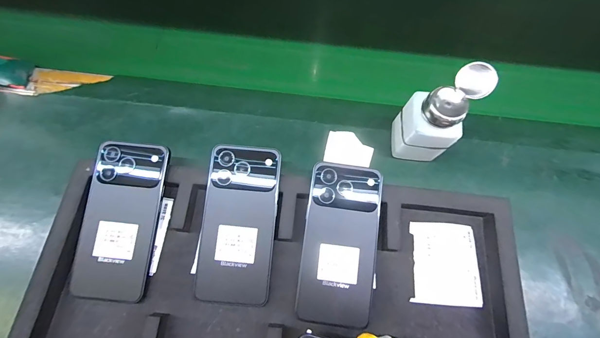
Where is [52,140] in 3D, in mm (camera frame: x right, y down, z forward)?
(-310, -36, 367)

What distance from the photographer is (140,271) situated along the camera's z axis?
0.298 m

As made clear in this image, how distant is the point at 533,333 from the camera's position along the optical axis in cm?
31.0

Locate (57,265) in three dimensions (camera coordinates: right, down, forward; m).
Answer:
(-0.242, 0.096, 0.291)

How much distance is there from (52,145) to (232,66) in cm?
27.5

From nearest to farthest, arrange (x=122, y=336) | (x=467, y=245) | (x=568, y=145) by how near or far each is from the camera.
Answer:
(x=122, y=336), (x=467, y=245), (x=568, y=145)

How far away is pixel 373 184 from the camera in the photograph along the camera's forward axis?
0.313 meters

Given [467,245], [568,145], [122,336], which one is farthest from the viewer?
[568,145]

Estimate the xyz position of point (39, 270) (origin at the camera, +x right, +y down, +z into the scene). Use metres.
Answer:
(-0.256, 0.100, 0.288)

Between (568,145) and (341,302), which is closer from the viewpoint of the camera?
(341,302)

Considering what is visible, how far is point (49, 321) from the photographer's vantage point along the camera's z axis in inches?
11.24

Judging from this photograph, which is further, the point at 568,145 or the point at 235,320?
the point at 568,145

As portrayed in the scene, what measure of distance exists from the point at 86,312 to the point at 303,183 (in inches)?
9.98

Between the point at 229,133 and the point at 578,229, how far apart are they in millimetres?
442

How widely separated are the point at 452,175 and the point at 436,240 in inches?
3.66

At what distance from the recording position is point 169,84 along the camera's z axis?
39.9 centimetres

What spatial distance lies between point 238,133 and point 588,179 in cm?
44.7

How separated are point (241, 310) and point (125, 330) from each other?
4.49 inches

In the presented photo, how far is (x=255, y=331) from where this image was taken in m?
0.293

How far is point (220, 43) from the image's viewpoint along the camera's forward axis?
1.590 ft

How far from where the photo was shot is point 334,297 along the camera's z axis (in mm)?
295

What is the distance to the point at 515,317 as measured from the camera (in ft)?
0.934

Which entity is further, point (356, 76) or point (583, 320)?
point (356, 76)
